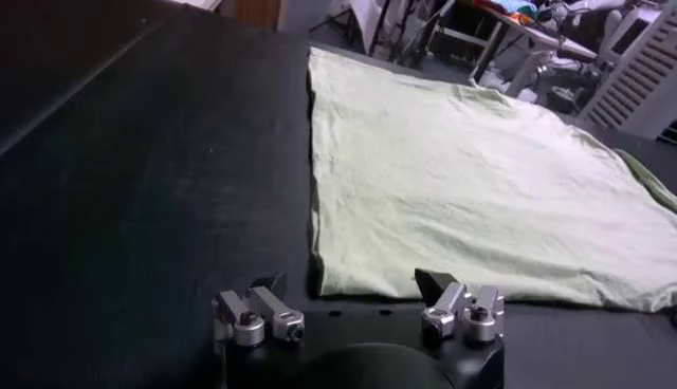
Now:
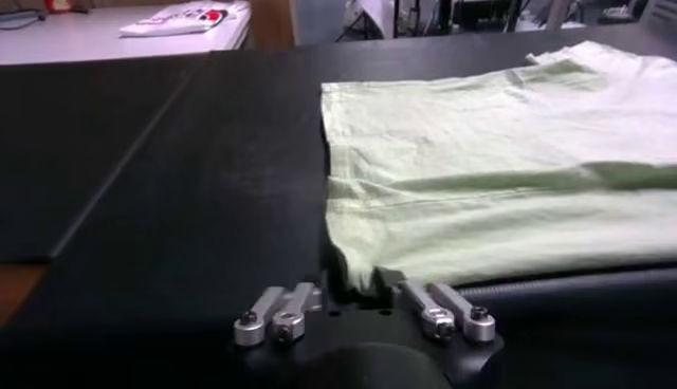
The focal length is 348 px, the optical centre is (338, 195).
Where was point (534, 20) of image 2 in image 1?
[498, 75]
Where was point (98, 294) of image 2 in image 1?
out of view
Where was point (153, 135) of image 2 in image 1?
[88, 88]
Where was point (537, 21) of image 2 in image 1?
[501, 77]
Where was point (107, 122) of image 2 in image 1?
[25, 47]
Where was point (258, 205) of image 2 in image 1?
[204, 227]
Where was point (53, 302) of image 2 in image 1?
out of view
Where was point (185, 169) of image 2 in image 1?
[120, 149]
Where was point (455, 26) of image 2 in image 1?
[429, 54]
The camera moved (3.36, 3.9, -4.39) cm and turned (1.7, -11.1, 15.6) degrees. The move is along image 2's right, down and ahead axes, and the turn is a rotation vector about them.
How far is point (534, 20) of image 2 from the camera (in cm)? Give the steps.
In image 1: (498, 75)
Lens distortion: small
Corrected for the turn = (498, 75) rotated by (-1.7, 11.1, -15.6) degrees = (542, 23)
Shift in x = 542 - 534 = 8 px, too small to triangulate
Depth by eye ≈ 277.2 cm
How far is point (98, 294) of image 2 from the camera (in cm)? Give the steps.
In image 1: out of view, so can't triangulate
Depth by eye ≈ 23.3 cm
